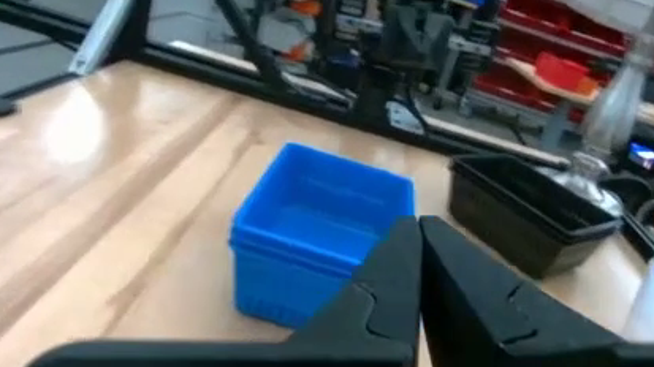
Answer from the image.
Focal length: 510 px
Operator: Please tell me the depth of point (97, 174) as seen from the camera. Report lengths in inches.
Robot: Maybe 17.8 inches.
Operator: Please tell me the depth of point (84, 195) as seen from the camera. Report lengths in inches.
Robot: Maybe 16.5 inches.
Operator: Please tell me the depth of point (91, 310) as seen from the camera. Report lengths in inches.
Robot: Maybe 12.4 inches.
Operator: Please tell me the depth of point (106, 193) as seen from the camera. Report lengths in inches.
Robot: Maybe 16.9 inches.
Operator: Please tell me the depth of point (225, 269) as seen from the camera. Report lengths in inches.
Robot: Maybe 15.0 inches.
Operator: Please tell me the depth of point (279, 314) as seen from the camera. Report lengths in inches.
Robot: Maybe 13.1 inches.
